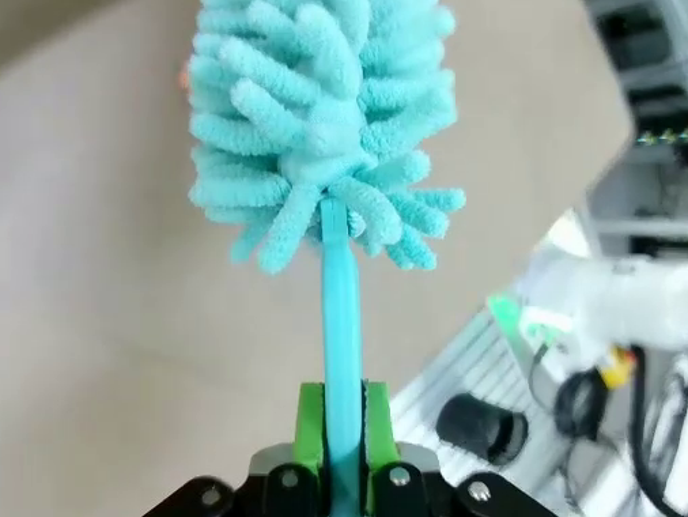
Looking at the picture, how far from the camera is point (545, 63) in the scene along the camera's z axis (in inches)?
20.28

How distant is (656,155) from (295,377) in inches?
64.27

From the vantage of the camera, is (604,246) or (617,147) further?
(604,246)

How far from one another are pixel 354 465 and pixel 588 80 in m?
0.612

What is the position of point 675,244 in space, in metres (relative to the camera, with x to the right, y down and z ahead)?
(1.681, -0.087, 2.112)

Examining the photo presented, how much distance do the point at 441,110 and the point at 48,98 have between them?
273mm

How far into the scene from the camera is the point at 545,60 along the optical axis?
20.27 inches

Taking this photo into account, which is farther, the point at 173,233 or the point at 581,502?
the point at 581,502

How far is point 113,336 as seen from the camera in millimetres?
311

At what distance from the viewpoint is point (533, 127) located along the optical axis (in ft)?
1.653

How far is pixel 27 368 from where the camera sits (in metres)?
0.281

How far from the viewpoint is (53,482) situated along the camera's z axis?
288 mm

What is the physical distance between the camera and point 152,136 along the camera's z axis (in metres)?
0.318

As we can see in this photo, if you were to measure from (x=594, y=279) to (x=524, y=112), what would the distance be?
0.845 ft

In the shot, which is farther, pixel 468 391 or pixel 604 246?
pixel 604 246

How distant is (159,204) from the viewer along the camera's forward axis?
32.4 cm

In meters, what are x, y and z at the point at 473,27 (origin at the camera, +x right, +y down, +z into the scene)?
(0.135, -0.236, 0.457)

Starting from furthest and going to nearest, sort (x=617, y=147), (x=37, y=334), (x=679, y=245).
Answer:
(x=679, y=245), (x=617, y=147), (x=37, y=334)

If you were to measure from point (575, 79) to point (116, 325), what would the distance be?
57.2cm

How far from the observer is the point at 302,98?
4.86 inches

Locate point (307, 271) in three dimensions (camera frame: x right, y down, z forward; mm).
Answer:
(-28, 10, 382)

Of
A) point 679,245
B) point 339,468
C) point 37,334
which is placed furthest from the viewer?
point 679,245

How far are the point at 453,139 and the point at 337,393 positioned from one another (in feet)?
1.220
